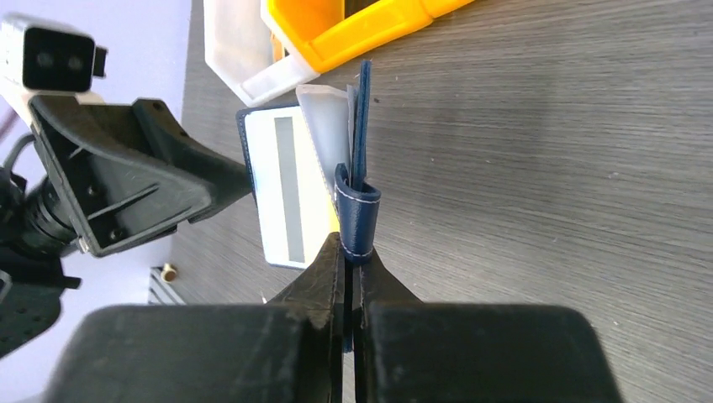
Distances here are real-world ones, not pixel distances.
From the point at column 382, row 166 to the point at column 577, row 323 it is 28.2 cm.
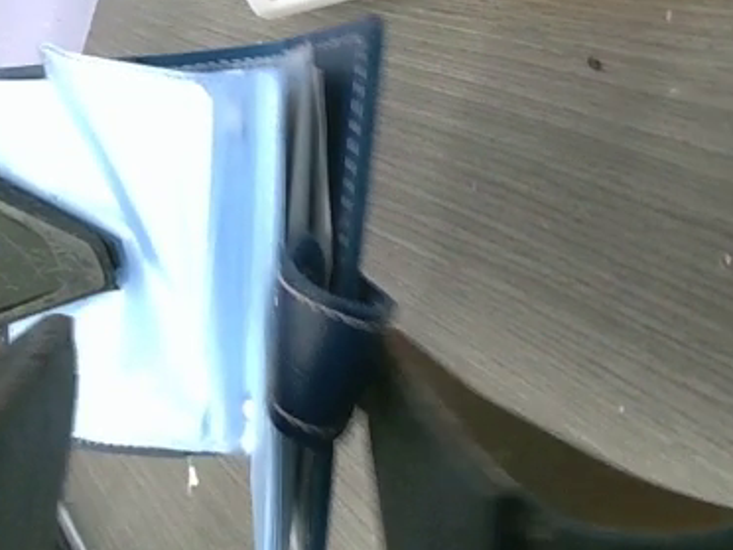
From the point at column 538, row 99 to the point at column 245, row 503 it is 22.4 cm.
